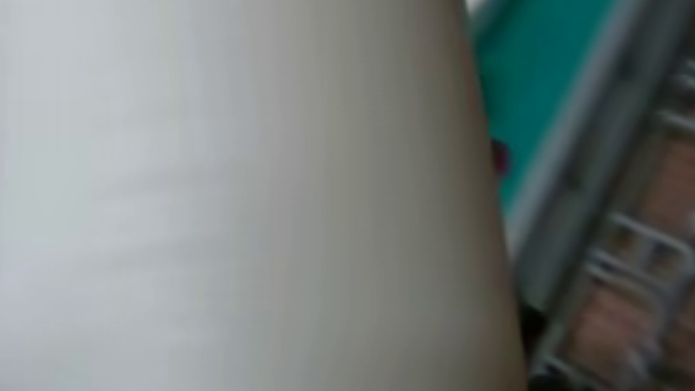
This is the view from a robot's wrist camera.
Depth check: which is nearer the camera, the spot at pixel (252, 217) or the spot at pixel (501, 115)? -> The spot at pixel (252, 217).
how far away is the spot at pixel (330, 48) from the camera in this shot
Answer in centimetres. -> Roughly 8.0 centimetres.
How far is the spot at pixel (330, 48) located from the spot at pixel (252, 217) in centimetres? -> Roughly 1.9 centimetres.
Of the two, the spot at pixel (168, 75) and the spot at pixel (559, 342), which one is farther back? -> The spot at pixel (559, 342).
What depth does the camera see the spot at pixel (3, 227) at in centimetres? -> Roughly 7.9 centimetres.
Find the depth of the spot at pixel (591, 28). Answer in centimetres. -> Roughly 43.0 centimetres.
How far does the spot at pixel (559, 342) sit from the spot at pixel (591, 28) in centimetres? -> Roughly 16.0 centimetres.
